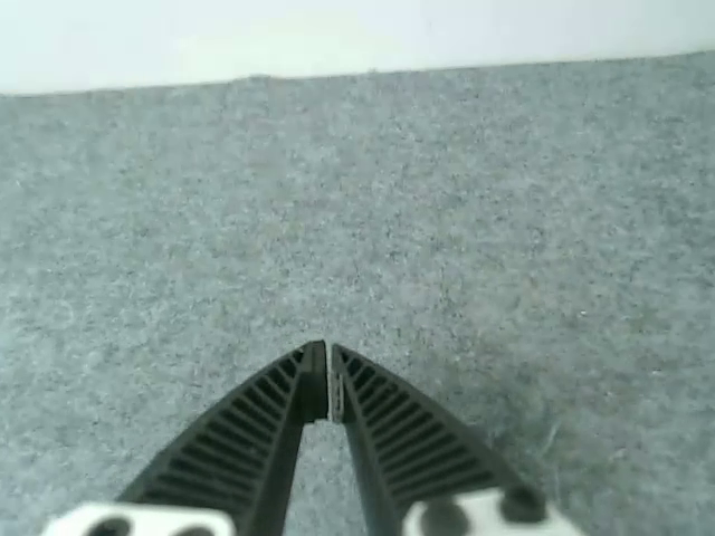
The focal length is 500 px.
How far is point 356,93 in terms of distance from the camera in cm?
45.6

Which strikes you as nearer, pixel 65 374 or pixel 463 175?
pixel 65 374

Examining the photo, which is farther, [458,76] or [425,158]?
[458,76]

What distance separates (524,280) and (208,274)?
203 mm

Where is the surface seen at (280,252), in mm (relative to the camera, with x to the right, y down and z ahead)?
(-51, -11, 341)

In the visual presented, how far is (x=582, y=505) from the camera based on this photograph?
0.235 m

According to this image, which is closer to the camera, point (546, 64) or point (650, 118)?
point (650, 118)

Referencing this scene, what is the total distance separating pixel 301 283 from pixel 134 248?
0.403 ft

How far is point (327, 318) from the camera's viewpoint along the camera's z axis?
1.003 feet

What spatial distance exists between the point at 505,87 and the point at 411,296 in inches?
9.64

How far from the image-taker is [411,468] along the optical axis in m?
0.088

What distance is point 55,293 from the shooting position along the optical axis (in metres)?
0.329

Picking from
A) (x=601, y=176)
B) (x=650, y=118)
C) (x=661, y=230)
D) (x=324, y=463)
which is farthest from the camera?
(x=650, y=118)

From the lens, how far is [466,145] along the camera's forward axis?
0.401 m

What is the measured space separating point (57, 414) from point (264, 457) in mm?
239

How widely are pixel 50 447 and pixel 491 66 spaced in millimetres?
452

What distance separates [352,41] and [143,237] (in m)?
0.257

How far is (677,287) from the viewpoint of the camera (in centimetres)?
30.8

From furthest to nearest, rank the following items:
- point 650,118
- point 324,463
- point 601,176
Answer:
point 650,118 > point 601,176 > point 324,463

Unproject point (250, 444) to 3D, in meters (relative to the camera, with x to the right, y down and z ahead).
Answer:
(-0.020, 0.033, 0.094)

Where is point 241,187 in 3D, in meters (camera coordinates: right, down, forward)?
(-0.087, -0.062, 0.384)

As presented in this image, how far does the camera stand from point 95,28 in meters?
0.441

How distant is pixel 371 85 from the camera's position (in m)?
0.462
